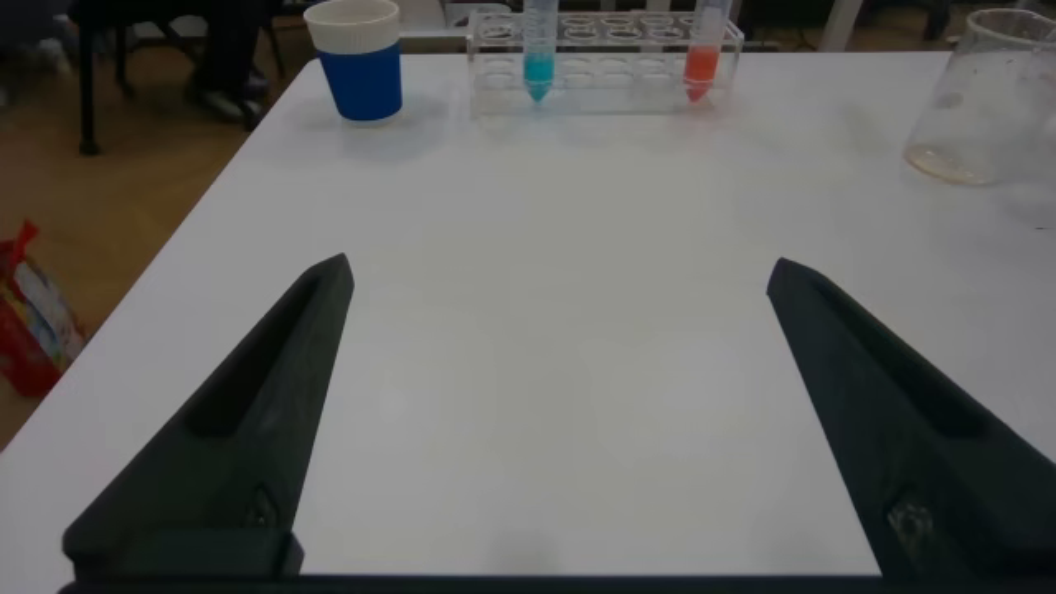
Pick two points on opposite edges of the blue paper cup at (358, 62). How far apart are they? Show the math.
Actual size ≈ 6.2 cm
Edge pixels: (322, 63), (398, 61)
Size in pixels = √((398 - 322)² + (63 - 61)²) = 76 px
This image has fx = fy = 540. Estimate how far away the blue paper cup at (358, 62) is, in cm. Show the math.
Depth = focal length × actual size / size in pixels = 540 × 6.2 / 76 = 44.1 cm
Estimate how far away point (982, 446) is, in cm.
7.5
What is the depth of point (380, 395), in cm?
27.2
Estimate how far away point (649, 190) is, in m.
0.408
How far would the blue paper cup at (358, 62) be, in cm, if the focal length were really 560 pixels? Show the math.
Depth = focal length × actual size / size in pixels = 560 × 6.2 / 76 = 45.7 cm
